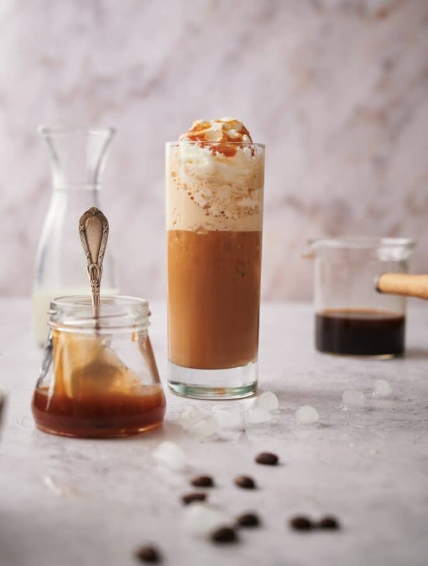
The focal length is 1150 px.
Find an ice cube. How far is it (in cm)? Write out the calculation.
Position in the image: (201, 519)
Opposite edges: (182, 520), (223, 518)
Size in pixels = √((223 − 182)² + (520 − 518)²) = 41 px
Actual size ≈ 1.9 cm
Distance = focal length × actual size / size in pixels = 1150 × 1.9 / 41 = 53.3 cm
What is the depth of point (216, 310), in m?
0.735
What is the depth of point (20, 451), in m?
0.621
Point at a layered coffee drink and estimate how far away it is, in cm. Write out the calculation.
Position in the image: (213, 260)
Opposite edges: (211, 395), (215, 120)
Size in pixels = √((215 − 211)² + (395 − 120)²) = 275 px
Actual size ≈ 17.6 cm
Distance = focal length × actual size / size in pixels = 1150 × 17.6 / 275 = 73.6 cm
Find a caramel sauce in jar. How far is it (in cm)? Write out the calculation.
Position in the image: (99, 384)
Opposite edges: (36, 387), (159, 382)
Size in pixels = √((159 − 36)² + (387 − 382)²) = 123 px
Actual size ≈ 7.0 cm
Distance = focal length × actual size / size in pixels = 1150 × 7.0 / 123 = 65.4 cm
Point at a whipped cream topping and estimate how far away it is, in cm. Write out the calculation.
Position in the image: (215, 178)
Opposite edges: (211, 229), (220, 119)
Size in pixels = √((220 − 211)² + (229 − 119)²) = 110 px
Actual size ≈ 7.0 cm
Distance = focal length × actual size / size in pixels = 1150 × 7.0 / 110 = 73.2 cm
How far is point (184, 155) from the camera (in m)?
0.726
